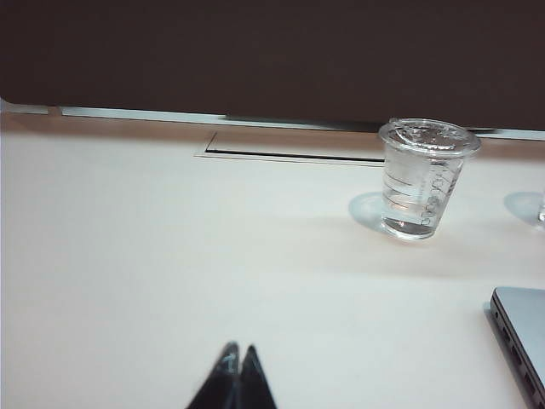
1. distance gripper fingertips→the coffee cup at (422,178), in inches?
13.2
